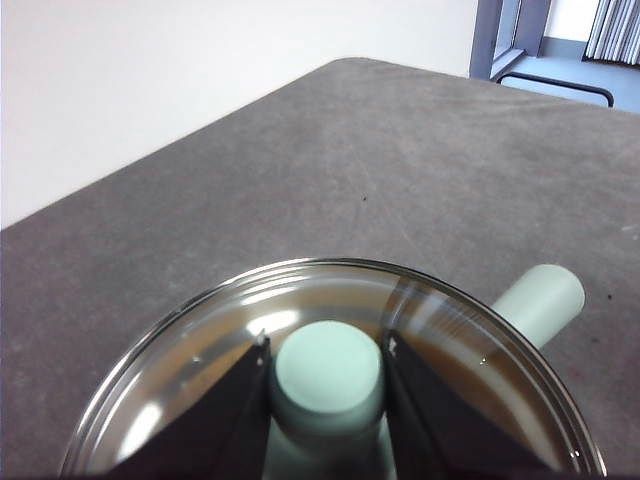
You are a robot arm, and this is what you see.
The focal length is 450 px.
How far does the camera sit from the spot at pixel [492, 317] (m)? Round it. Leave out the unit.
=> 0.17
If you measured straight from the spot at pixel [492, 317] to the spot at pixel [290, 250] with a ruler, what would you get (m)? Round it. Leave out the unit.
=> 0.29
Of the two, the spot at pixel [290, 250] and the spot at pixel [134, 40], which is closest to the camera?
=> spot at pixel [290, 250]
If you stretched a string from the spot at pixel [68, 254] straight to the spot at pixel [231, 159], how long would it be (m)? Round it. Leave out the unit.
=> 0.22
Which is the far one, the spot at pixel [231, 159] or the spot at pixel [577, 54]?
=> spot at pixel [577, 54]
How far does the camera sit from the spot at pixel [85, 207] (m)? Round it. Leave out the unit.
=> 0.51
Estimate how far from the lens the spot at pixel [68, 254] is. [m] Round it. Leave out the unit.
=> 0.45
